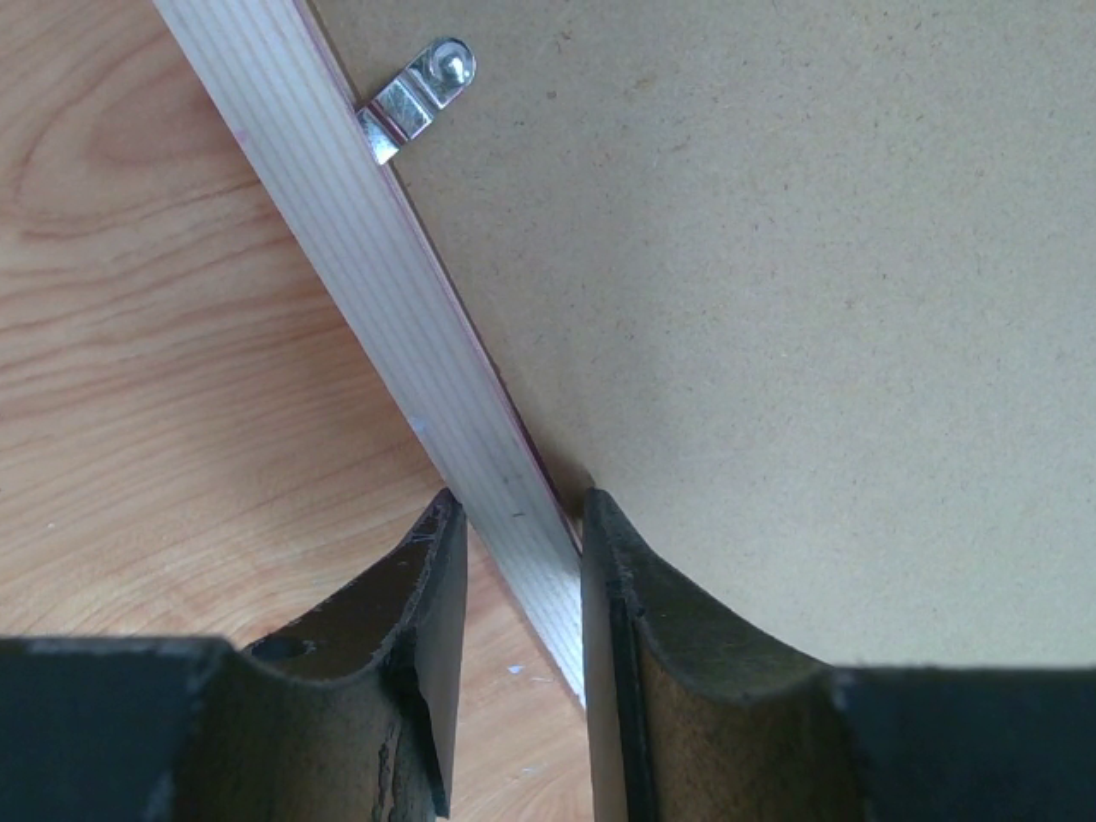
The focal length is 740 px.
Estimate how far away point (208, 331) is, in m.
0.130
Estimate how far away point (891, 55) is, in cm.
12.1
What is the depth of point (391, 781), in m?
0.062
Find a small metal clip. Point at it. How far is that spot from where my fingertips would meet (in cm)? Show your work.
Where the fingertips would meet: pixel (525, 504), depth ≈ 14.9 cm
Small metal clip: pixel (425, 86), depth ≈ 11.1 cm
Forward = object depth - fingertip depth = 11.1 - 14.9 = -3.8 cm
Right of the fingertips ≈ -1.5 cm
Down from the fingertips ≈ -6.7 cm
Total distance = √(forward² + right² + down²) = √((-3.8)² + (-1.5)² + (-6.7)²) = 7.8 cm
